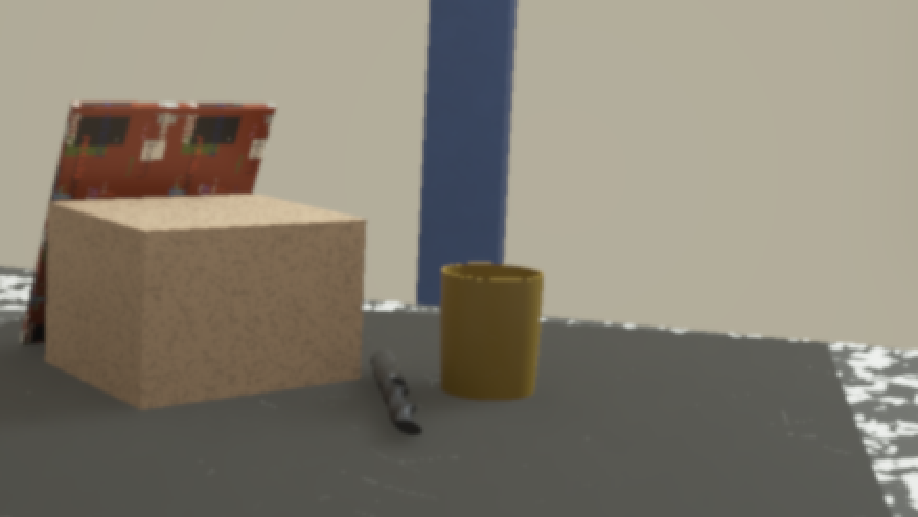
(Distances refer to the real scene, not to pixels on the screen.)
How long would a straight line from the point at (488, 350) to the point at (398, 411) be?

about 0.06 metres

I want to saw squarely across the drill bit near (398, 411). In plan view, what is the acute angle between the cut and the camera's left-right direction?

about 9°

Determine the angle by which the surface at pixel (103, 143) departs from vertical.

about 25°

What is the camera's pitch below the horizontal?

about 9°

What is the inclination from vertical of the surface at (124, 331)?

about 0°

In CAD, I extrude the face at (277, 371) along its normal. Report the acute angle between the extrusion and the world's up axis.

about 90°

